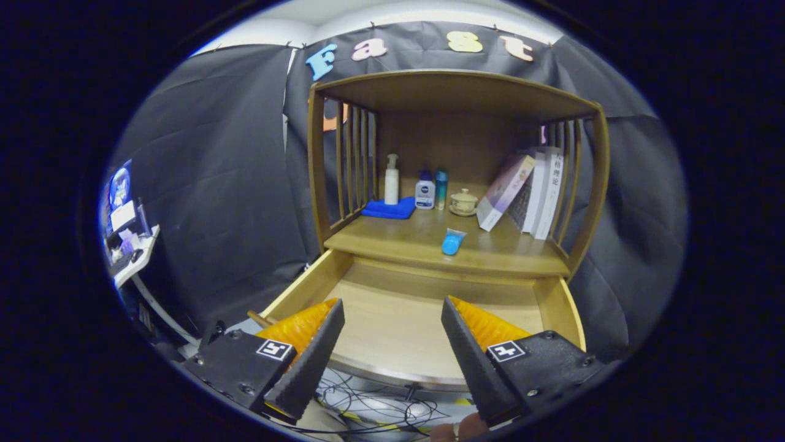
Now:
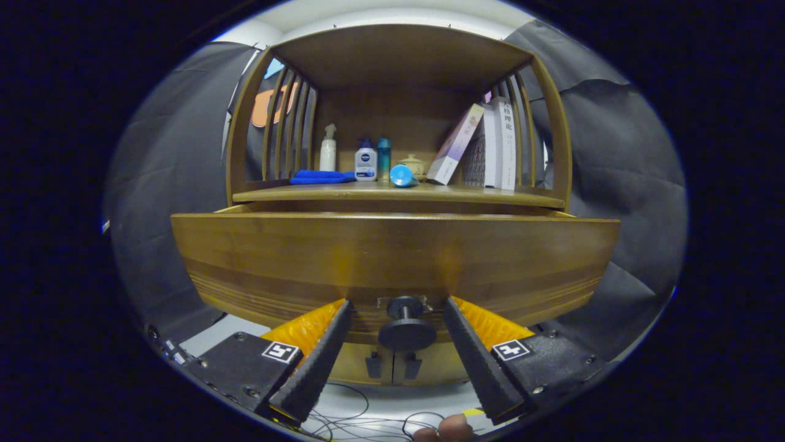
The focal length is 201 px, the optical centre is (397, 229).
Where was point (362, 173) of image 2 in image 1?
[422, 203]
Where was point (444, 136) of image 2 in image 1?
[497, 172]
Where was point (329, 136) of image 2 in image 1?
[391, 165]
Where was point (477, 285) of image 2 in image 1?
hidden
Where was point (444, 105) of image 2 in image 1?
[501, 137]
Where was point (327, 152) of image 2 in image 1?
[391, 183]
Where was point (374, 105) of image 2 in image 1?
[433, 134]
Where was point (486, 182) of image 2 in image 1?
[523, 229]
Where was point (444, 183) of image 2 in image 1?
[487, 230]
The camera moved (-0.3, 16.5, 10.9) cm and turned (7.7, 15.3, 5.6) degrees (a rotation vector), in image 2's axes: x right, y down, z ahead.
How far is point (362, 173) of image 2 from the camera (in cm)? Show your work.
Match in image 1: (422, 203)
Lens distortion: too large to triangulate
Depth ≈ 52.5 cm
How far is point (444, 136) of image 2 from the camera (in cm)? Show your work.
Match in image 1: (497, 172)
Lens distortion: too large to triangulate
Depth ≈ 53.3 cm
